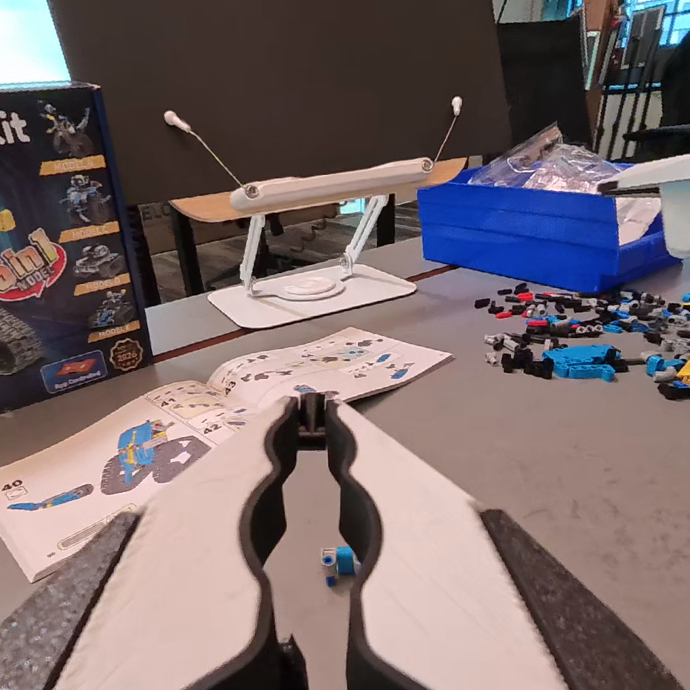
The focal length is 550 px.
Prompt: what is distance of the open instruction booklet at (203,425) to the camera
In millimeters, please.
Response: Around 373 millimeters

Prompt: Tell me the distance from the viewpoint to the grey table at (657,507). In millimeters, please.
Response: Around 295 millimeters

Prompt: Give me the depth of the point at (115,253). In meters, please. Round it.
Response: Around 0.47 meters

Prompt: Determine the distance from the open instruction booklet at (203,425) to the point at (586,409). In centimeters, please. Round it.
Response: Around 27 centimeters

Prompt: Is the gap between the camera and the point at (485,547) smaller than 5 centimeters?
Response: No

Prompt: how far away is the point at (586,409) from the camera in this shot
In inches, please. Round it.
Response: Around 16 inches

